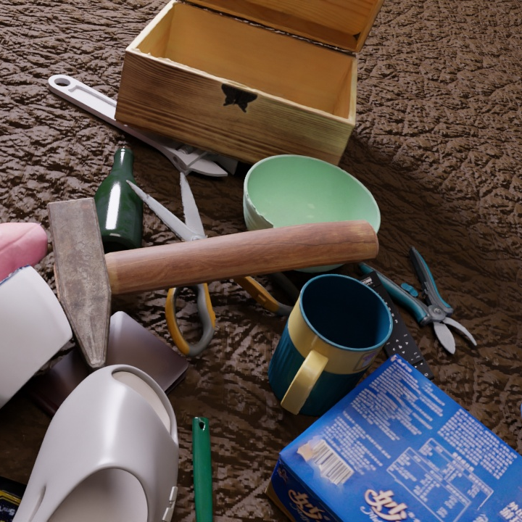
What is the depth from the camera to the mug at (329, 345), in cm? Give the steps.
Opposite edges: (359, 281), (296, 415)
Real size across the line of sight ≈ 12.9 cm
Size in pixels = √((359 - 296)² + (415 - 281)²) = 148 px
Focal length ≈ 670 px
Distance from the camera = focal length · real size / size in pixels = 670 · 12.9 / 148 = 58.4 cm
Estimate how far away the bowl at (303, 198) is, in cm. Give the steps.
Opposite edges: (242, 201), (378, 205)
Real size across the line of sight ≈ 14.8 cm
Size in pixels = √((378 - 242)² + (205 - 201)²) = 136 px
Distance from the camera = focal length · real size / size in pixels = 670 · 14.8 / 136 = 72.9 cm
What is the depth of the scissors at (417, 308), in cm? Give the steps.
Opposite edges: (360, 263), (455, 351)
Real size across the line of sight ≈ 14.4 cm
Size in pixels = √((455 - 360)² + (351 - 263)²) = 129 px
Distance from the camera = focal length · real size / size in pixels = 670 · 14.4 / 129 = 74.8 cm
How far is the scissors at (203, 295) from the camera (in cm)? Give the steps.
Opposite edges: (130, 180), (205, 348)
Real size across the line of sight ≈ 18.1 cm
Size in pixels = √((205 - 130)² + (348 - 180)²) = 184 px
Distance from the camera = focal length · real size / size in pixels = 670 · 18.1 / 184 = 65.9 cm
